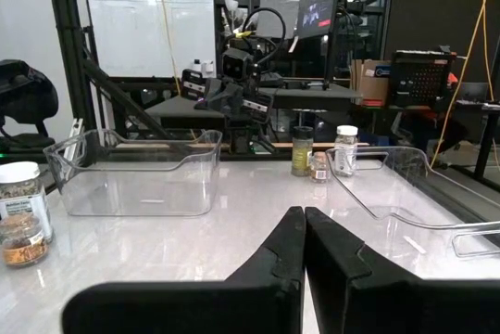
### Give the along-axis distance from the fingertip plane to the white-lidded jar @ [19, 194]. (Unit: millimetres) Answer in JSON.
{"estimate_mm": 231}

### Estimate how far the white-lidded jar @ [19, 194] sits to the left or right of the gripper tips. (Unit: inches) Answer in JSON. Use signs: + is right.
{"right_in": -13}

